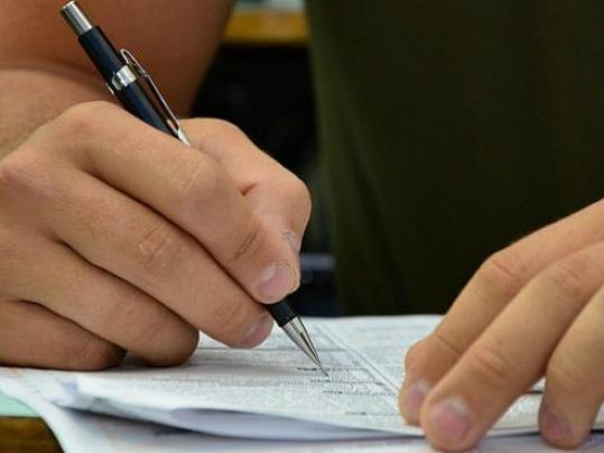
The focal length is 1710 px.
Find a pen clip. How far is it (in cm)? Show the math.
Position in the image: (156, 93)
Opposite edges: (124, 49), (188, 145)
Span in the image = sqrt((188 - 124)**2 + (145 - 49)**2) = 115 px
Actual span ~ 4.0 cm
Distance from the camera = focal length * actual span / span in the image = 1710 * 4.0 / 115 = 59.5 cm
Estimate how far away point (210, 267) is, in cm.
56.4
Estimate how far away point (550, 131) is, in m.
0.850
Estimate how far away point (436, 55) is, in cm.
86.8
